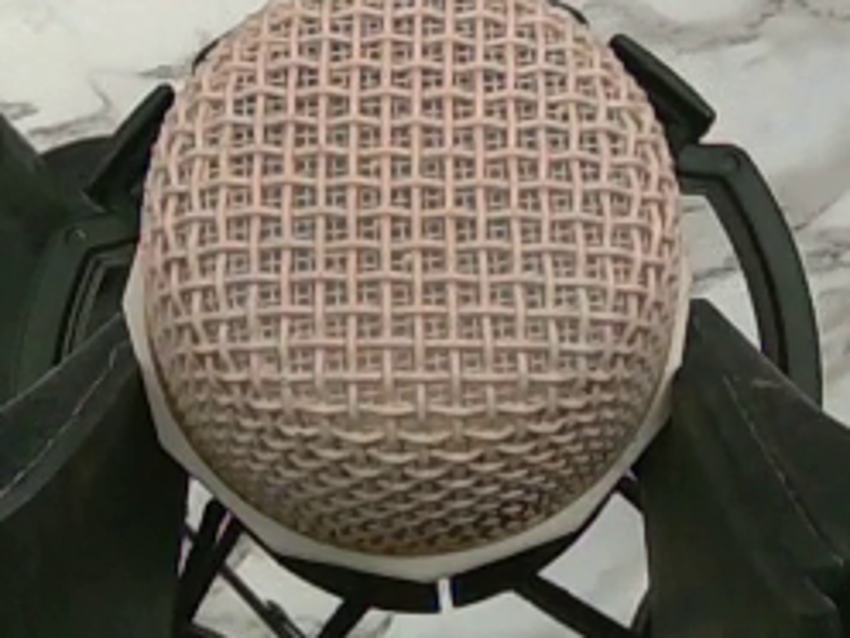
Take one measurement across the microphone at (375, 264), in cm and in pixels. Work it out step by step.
Actual size: about 4.9 cm
Endpoints: (141, 222), (684, 321)
Apparent size = sqrt((684 - 141)^2 + (321 - 222)^2) = 552 px
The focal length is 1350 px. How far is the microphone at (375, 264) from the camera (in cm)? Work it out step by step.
Depth = focal length * actual size / apparent size = 1350 * 4.9 / 552 = 12.0 cm
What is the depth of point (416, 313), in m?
0.11
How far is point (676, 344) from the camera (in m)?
0.12
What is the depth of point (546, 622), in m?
0.43
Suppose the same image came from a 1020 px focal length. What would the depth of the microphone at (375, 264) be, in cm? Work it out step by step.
Depth = focal length * actual size / apparent size = 1020 * 4.9 / 552 = 9.1 cm
